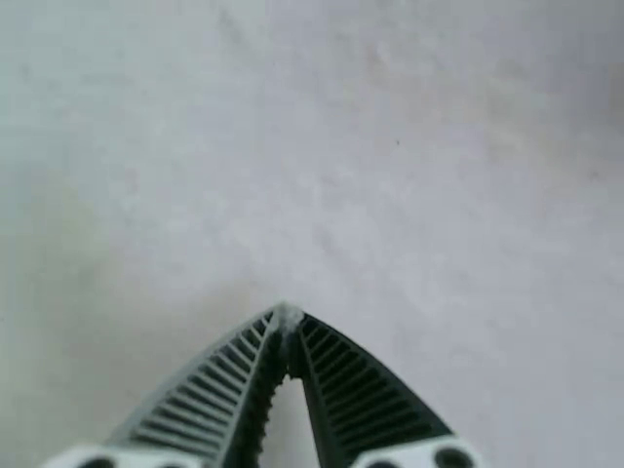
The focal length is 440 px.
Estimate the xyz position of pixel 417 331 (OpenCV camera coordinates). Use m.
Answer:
(0.036, 0.032, 0.140)

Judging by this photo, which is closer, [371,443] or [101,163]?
[371,443]

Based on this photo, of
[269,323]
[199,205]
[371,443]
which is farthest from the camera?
[199,205]

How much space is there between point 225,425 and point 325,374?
25 mm

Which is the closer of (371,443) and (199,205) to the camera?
(371,443)

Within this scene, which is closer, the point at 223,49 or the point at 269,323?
the point at 269,323

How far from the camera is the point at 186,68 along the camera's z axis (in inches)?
6.06

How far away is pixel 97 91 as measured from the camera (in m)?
0.157

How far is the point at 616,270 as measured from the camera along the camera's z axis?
0.438 feet

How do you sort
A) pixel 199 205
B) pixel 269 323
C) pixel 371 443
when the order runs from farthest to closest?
pixel 199 205 → pixel 269 323 → pixel 371 443

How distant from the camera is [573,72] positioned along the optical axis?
5.41 inches

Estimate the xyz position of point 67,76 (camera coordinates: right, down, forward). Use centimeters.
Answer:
(-8.4, -5.4, 15.9)

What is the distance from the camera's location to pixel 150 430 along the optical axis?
84 millimetres

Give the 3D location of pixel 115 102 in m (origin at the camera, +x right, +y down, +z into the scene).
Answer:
(-0.066, -0.044, 0.156)

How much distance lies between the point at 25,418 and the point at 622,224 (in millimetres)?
204

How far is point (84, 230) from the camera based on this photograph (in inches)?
6.11

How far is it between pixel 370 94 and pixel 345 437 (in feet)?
0.341

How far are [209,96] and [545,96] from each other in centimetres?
10.8

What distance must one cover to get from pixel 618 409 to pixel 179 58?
17.9 cm

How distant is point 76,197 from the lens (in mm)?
156

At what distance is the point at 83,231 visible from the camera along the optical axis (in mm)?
155

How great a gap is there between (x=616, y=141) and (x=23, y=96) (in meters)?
0.198

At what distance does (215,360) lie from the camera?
4.03 inches
